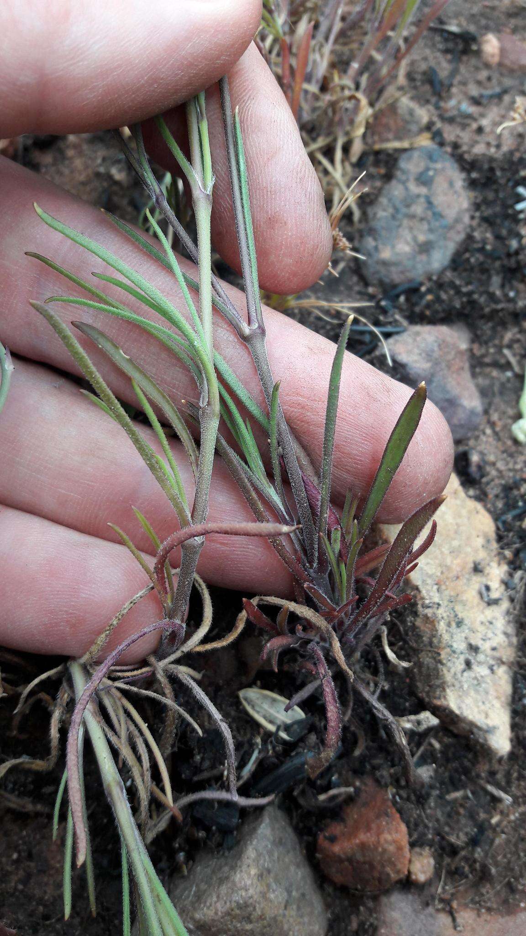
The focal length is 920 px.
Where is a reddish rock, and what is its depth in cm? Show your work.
Location: (366, 843)
Edges: (353, 889), (381, 788)
Apparent size = sqrt((381 - 353)^2 + (889 - 788)^2) = 105 px
Actual size: about 1.8 cm
Depth = focal length * actual size / apparent size = 920 * 1.8 / 105 = 15.8 cm
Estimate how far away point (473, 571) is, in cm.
17.6
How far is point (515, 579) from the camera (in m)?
0.175
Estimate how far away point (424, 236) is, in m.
0.199
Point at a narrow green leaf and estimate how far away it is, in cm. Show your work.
Location: (331, 428)
Edges: (320, 533), (350, 316)
Apparent size = sqrt((350 - 320)^2 + (533 - 316)^2) = 219 px
Actual size: about 3.5 cm
Depth = focal length * actual size / apparent size = 920 * 3.5 / 219 = 14.7 cm
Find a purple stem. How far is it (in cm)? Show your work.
Location: (77, 727)
Edges: (77, 866), (148, 624)
Apparent size = sqrt((148 - 77)^2 + (866 - 624)^2) = 252 px
Actual size: about 3.6 cm
Depth = focal length * actual size / apparent size = 920 * 3.6 / 252 = 13.1 cm
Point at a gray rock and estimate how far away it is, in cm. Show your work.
Location: (464, 623)
Edges: (453, 475), (492, 752)
Apparent size = sqrt((492 - 453)^2 + (752 - 475)^2) = 280 px
Actual size: about 5.2 cm
Depth = focal length * actual size / apparent size = 920 * 5.2 / 280 = 17.1 cm
